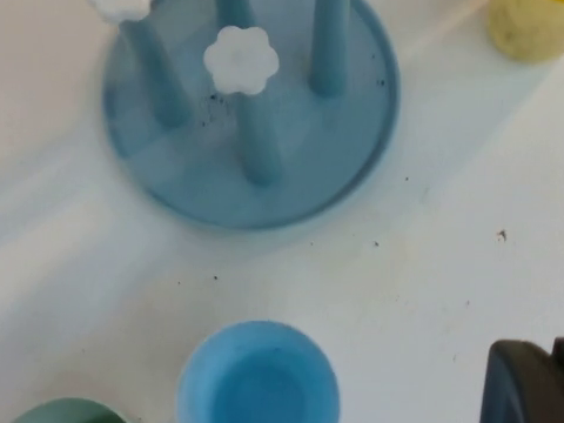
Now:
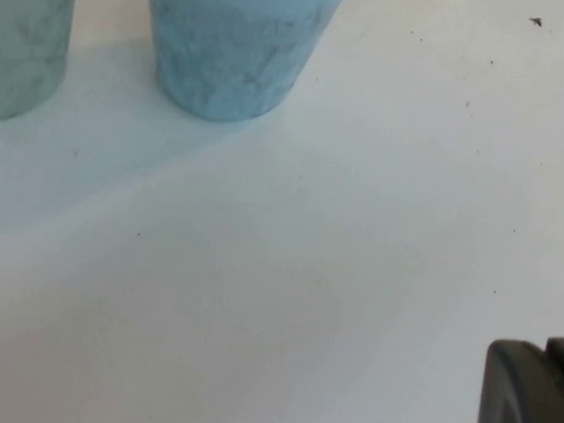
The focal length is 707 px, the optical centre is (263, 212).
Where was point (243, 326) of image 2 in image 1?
out of view
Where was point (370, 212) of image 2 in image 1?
out of view
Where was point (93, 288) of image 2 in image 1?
out of view
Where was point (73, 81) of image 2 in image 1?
out of view
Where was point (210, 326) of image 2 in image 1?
out of view
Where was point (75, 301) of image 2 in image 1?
out of view
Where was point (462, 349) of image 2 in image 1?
out of view
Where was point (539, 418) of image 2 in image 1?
on the gripper
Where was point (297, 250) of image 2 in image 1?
out of view
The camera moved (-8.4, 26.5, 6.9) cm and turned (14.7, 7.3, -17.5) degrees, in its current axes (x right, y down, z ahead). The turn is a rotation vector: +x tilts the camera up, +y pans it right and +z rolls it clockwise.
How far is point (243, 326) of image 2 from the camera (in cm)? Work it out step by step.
In image 1: out of view, so can't triangulate
Depth ≈ 24.6 cm
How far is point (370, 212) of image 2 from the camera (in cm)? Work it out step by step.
In image 1: out of view, so can't triangulate
Depth ≈ 28.1 cm
